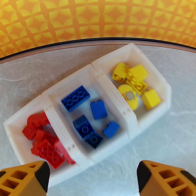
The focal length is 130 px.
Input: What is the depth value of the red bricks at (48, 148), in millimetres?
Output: 245
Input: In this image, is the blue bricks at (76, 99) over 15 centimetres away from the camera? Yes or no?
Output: yes
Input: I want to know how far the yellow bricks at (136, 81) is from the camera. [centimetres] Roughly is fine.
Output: 30
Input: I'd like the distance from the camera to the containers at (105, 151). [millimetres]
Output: 247
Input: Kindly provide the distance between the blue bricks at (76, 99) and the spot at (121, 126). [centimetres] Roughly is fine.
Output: 12
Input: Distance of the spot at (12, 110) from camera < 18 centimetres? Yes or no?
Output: no
